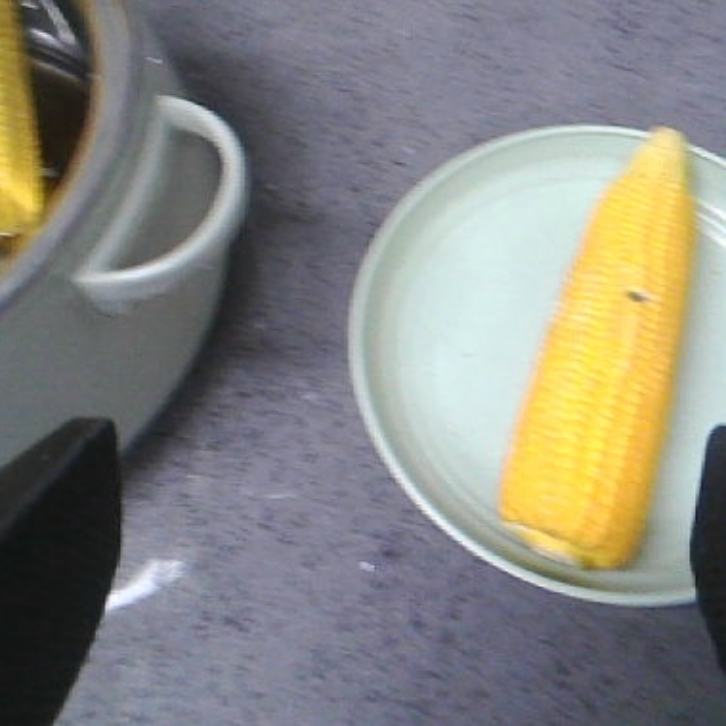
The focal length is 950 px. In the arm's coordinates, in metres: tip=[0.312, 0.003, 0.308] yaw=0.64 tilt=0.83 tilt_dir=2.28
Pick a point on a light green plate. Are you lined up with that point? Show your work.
Light green plate: pixel (465, 266)
Where the gripper would land if lowered straight down: (452, 647)
Error right in the image ≈ 0.007 m
Error up in the image ≈ 0.147 m
Image right, in the arm's axes = (cos(yaw), sin(yaw)) = (cos(0.64), sin(0.64)) = (0.802, 0.597)
Image up, in the arm's axes = (-sin(yaw), cos(yaw)) = (-0.597, 0.802)
Move = error right * image right + error up * image up = 0.007 * (0.802, 0.597) + 0.147 * (-0.597, 0.802) = (-0.082, 0.122) m
Target = tip + move = (0.312, 0.003) + (-0.082, 0.122) = (0.230, 0.125) m
Distance to move = sqrt((-0.082)^2 + 0.122^2) = 0.147 m
Lined up (within 0.02 m)? 0.147 >= 0.02, so no
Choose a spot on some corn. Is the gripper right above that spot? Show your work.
Corn: pixel (579, 474)
Where the gripper would land if lowered straight down: (452, 647)
Error right in the image ≈ 0.043 m
Error up in the image ≈ 0.050 m
Image right, in the arm's axes = (cos(yaw), sin(yaw)) = (cos(0.64), sin(0.64)) = (0.802, 0.597)
Image up, in the arm's axes = (-sin(yaw), cos(yaw)) = (-0.597, 0.802)
Move = error right * image right + error up * image up = 0.043 * (0.802, 0.597) + 0.050 * (-0.597, 0.802) = (0.005, 0.066) m
Target = tip + move = (0.312, 0.003) + (0.005, 0.066) = (0.317, 0.069) m
Distance to move = sqrt(0.005^2 + 0.066^2) = 0.066 m
Lined up (within 0.02 m)? 0.066 >= 0.02, so no
